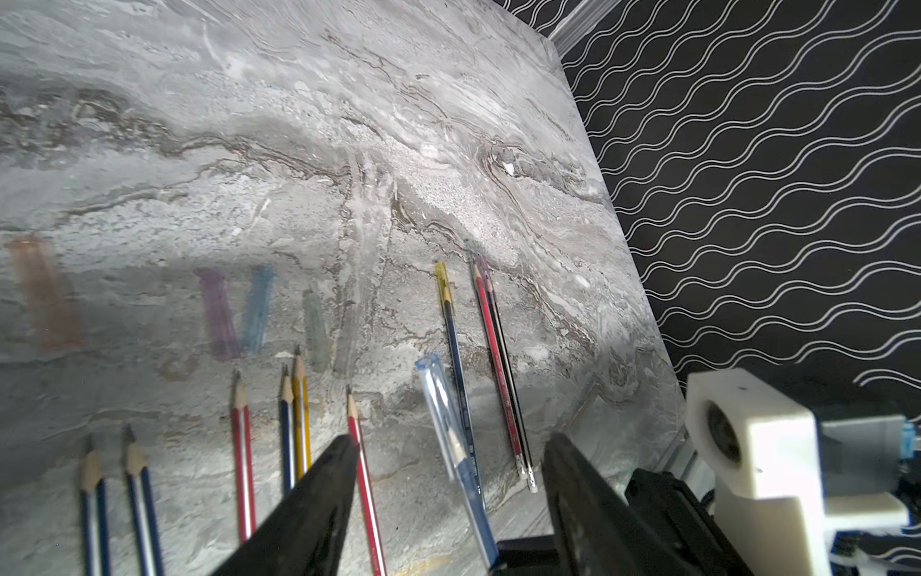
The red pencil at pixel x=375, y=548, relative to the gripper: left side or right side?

left

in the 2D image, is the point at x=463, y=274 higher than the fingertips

yes

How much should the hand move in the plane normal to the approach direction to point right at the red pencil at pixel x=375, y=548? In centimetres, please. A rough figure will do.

left: 5 centimetres, down: 13 centimetres

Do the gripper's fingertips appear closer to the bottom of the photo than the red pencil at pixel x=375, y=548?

no

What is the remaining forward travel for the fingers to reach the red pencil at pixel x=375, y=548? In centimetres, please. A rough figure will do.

about 4 centimetres

